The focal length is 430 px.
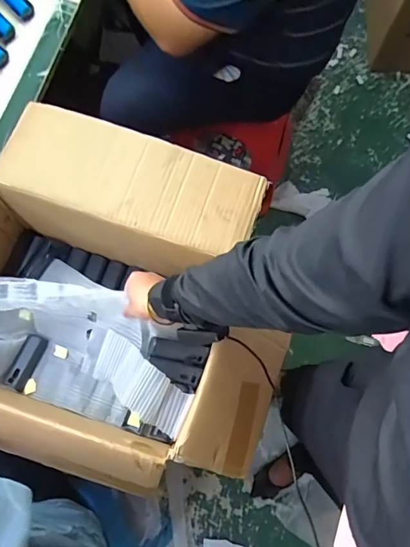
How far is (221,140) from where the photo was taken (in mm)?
1655

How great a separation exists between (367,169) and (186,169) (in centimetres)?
116.2

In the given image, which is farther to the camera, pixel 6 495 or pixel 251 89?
pixel 251 89

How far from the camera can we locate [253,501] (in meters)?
1.264

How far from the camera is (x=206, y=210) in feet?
2.248

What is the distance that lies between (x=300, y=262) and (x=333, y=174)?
141.9 centimetres

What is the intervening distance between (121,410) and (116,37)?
1.582 meters

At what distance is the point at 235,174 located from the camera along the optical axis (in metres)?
0.712

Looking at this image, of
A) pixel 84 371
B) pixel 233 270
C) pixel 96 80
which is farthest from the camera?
pixel 96 80

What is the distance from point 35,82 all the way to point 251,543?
1.323 metres

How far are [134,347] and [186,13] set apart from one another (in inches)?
22.68

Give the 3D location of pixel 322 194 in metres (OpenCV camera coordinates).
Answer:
(0.421, -0.272, 1.609)

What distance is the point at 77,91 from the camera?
5.547ft

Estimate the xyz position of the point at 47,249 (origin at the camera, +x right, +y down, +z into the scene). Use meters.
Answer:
(-0.303, -0.041, 0.835)

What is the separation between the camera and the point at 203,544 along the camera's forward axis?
1.226m

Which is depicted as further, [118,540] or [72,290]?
[118,540]

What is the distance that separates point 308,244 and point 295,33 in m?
0.694

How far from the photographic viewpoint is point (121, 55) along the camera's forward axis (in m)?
1.868

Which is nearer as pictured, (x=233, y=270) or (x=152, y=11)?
(x=233, y=270)

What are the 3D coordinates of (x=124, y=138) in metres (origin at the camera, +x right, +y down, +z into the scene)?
(-0.128, -0.207, 0.708)

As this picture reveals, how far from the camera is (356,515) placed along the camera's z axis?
1.349ft

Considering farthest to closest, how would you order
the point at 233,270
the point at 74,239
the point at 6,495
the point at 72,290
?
the point at 74,239 > the point at 72,290 > the point at 6,495 > the point at 233,270

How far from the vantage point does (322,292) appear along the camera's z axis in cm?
30.4
